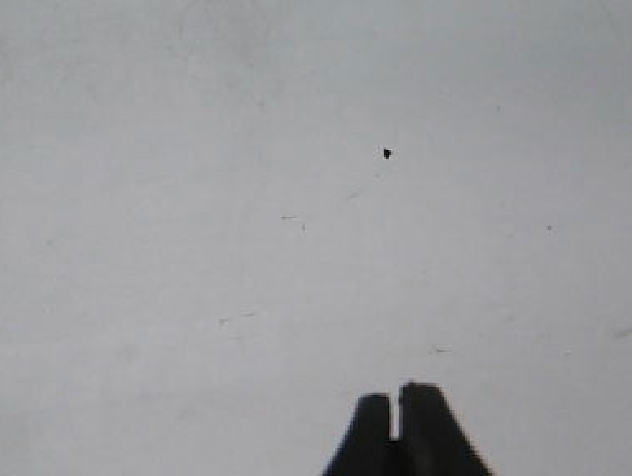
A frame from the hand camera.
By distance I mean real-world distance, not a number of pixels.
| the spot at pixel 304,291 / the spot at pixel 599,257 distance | 14 cm |
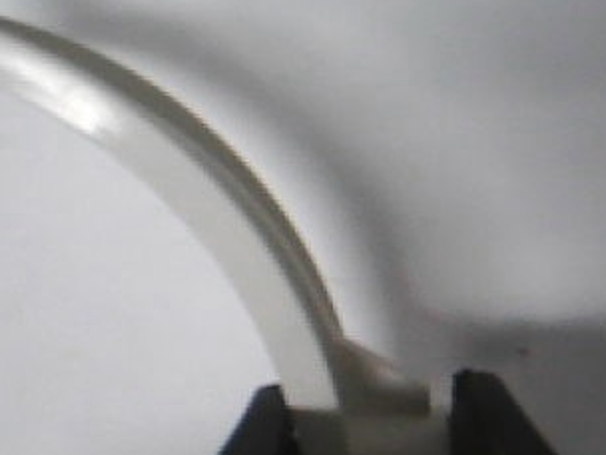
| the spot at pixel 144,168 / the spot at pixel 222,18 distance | 5 cm |
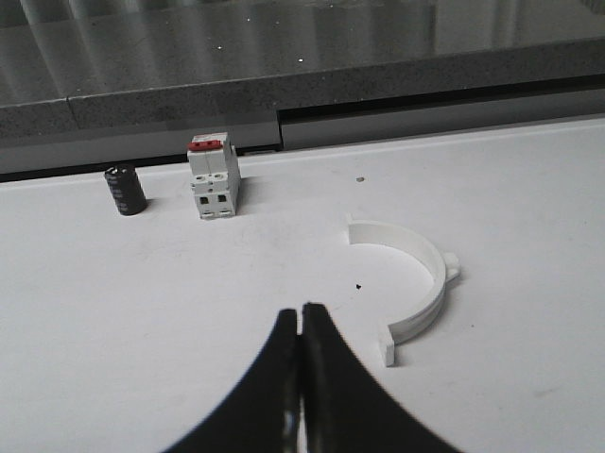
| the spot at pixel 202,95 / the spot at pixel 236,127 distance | 6 cm |
